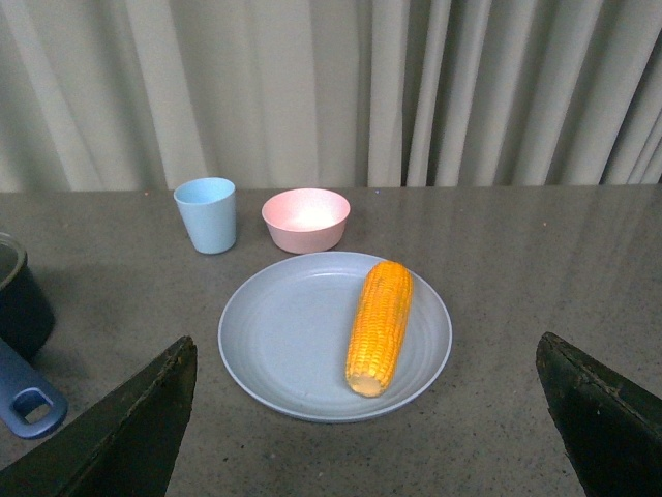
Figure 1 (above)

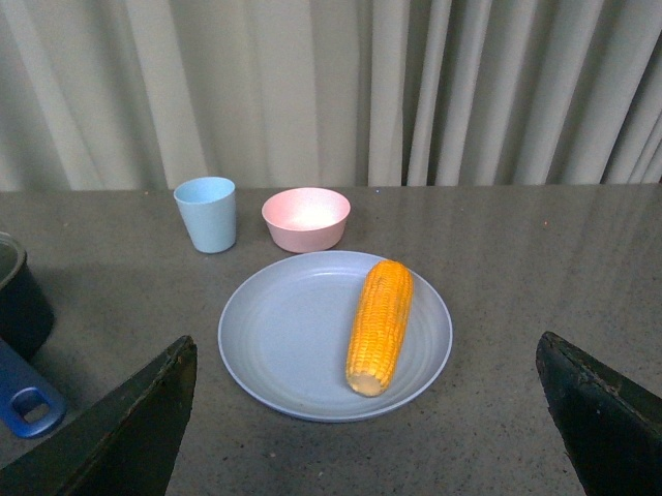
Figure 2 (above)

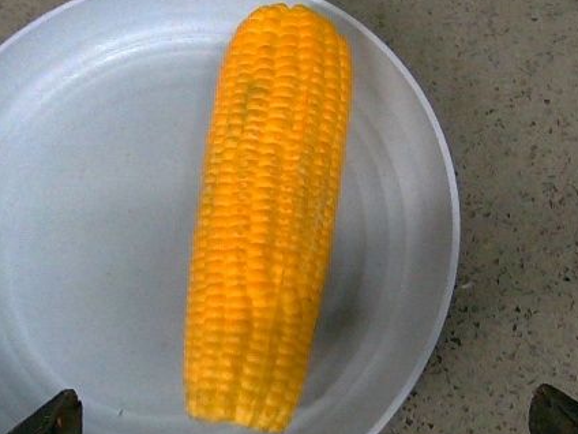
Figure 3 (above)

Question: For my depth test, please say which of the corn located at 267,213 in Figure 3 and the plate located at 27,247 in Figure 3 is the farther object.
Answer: plate

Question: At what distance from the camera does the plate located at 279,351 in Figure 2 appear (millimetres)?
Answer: 399

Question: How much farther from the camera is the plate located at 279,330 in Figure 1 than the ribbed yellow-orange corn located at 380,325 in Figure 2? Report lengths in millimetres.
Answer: 58

